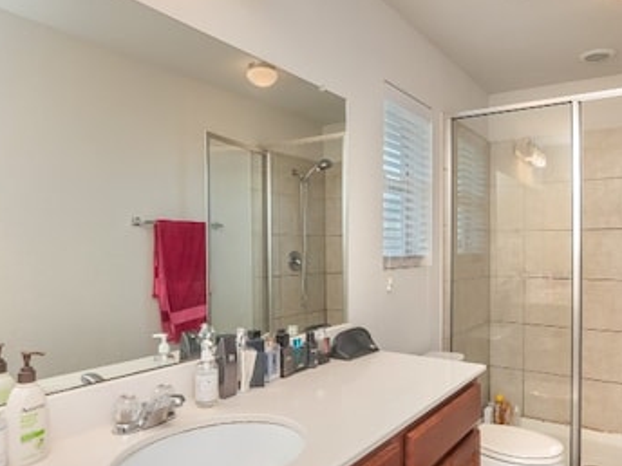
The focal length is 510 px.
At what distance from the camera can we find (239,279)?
64.8 inches

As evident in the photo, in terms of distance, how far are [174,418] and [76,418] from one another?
0.21 meters

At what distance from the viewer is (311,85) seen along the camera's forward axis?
1901 mm

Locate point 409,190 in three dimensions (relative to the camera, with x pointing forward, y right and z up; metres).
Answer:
(2.57, 0.51, 0.21)

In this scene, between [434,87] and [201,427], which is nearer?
[201,427]

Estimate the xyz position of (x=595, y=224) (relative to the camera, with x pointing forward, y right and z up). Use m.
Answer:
(3.09, 1.80, 0.05)

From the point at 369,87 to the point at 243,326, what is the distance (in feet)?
4.00

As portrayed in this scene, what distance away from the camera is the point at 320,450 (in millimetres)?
1025

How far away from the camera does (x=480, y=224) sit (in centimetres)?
312

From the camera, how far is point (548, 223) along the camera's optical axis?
9.58 ft

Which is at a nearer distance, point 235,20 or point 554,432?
point 235,20

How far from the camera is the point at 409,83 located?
101 inches

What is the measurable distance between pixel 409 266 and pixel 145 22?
1673mm

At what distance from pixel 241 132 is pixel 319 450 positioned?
3.37 feet

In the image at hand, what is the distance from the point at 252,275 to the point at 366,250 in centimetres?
66

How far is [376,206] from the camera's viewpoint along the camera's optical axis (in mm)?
2261

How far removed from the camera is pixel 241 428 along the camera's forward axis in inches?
49.1

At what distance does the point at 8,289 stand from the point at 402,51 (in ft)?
6.73

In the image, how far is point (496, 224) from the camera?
3.15 metres

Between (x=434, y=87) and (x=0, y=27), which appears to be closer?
(x=0, y=27)

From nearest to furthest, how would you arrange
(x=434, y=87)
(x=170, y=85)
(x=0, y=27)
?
(x=0, y=27)
(x=170, y=85)
(x=434, y=87)

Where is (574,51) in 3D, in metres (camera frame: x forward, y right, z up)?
(2.80, 1.49, 1.02)

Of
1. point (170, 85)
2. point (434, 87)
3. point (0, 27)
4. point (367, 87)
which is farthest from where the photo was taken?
point (434, 87)
